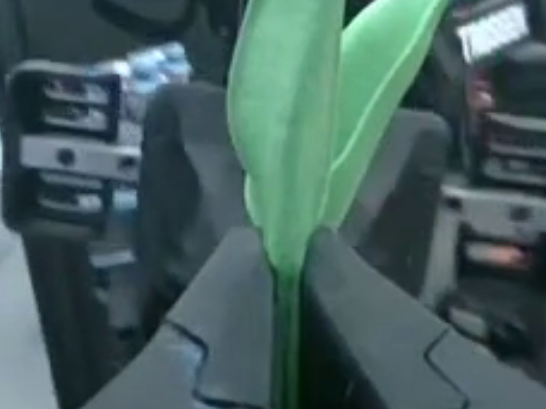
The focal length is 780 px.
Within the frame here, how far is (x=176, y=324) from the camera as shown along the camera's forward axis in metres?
0.07

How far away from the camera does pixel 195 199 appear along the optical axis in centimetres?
21.1

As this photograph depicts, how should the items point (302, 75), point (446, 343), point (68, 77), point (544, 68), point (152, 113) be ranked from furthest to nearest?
point (544, 68)
point (68, 77)
point (152, 113)
point (302, 75)
point (446, 343)

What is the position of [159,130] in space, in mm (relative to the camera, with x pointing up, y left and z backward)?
(22, 33, -221)

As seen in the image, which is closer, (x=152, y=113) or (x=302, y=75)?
(x=302, y=75)

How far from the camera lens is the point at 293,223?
99mm

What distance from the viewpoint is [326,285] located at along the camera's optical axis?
87mm

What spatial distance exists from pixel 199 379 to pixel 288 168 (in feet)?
0.14

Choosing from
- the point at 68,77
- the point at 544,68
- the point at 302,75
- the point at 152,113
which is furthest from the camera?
the point at 544,68

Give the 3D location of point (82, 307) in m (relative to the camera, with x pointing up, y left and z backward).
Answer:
(-0.071, 0.133, -0.535)

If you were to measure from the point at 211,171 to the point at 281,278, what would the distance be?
118 mm

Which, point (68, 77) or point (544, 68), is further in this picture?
point (544, 68)

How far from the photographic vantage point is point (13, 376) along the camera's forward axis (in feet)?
10.26

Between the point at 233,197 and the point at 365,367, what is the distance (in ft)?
0.44

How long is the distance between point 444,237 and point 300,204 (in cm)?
16.0

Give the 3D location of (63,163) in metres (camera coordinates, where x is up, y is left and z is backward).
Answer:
(0.013, 0.069, -0.250)

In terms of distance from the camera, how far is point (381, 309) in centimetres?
8.2

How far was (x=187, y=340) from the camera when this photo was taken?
0.07 m

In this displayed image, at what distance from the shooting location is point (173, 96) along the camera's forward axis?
0.719 ft

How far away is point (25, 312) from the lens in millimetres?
3842

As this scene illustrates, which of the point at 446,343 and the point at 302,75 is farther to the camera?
the point at 302,75

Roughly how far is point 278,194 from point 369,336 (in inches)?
1.18
